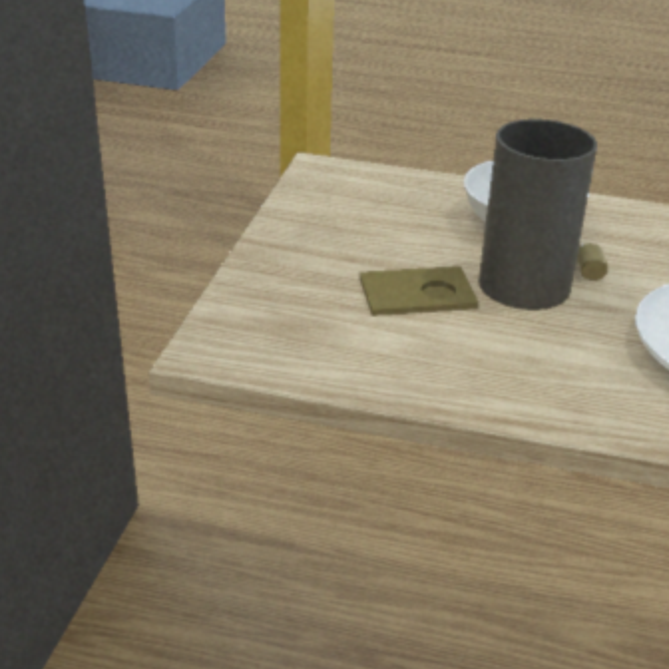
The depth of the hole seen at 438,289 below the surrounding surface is 0.3 in.
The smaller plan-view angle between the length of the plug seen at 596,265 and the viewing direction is 1°.
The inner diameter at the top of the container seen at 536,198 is 3.7 in.
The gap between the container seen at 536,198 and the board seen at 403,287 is 0.5 in.
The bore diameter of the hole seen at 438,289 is 1.5 in.
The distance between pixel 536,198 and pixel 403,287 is 6.9 in.
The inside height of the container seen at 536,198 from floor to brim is 6.6 in.
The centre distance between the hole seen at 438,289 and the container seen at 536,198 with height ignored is 4.0 in.
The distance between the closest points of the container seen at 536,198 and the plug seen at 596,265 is 0.5 in.
